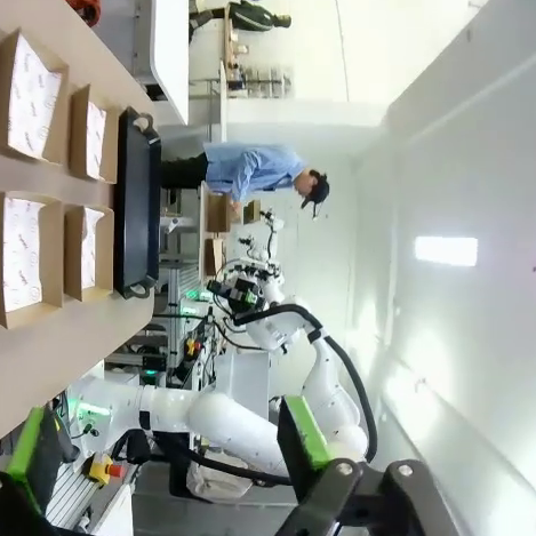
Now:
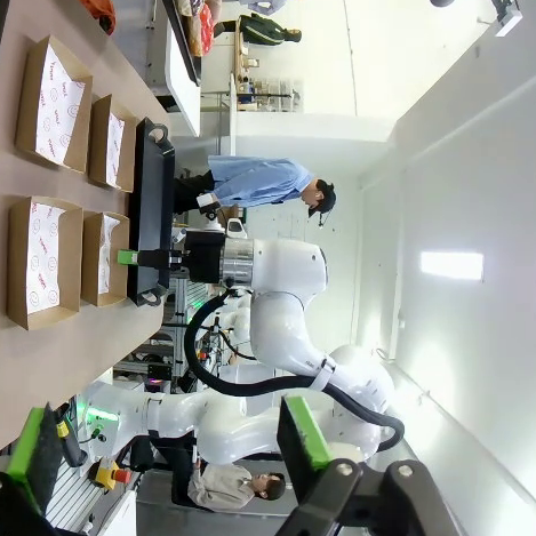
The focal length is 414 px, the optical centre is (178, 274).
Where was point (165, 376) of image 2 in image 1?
[159, 367]
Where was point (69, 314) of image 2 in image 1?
[51, 310]
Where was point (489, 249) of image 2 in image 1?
[484, 236]
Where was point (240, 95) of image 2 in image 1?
[230, 82]
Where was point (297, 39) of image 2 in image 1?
[287, 24]
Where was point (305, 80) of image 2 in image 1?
[296, 66]
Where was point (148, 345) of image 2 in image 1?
[141, 336]
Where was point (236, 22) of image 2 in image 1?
[224, 9]
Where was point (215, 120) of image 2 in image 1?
[205, 108]
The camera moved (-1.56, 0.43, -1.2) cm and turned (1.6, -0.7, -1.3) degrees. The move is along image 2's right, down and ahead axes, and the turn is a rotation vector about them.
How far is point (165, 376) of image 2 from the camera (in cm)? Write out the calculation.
Same point in image 1: (159, 367)
Lens distortion: small
Without the rotation = (159, 367) rotated by (-1.6, 0.7, 1.3) degrees = (162, 379)
Parallax in x = 162 − 165 = -3 px, too small to triangulate
Depth ≈ 259.4 cm
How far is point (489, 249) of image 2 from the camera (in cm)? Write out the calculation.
Same point in image 1: (484, 236)
Lens distortion: too large to triangulate
Depth ≈ 231.1 cm
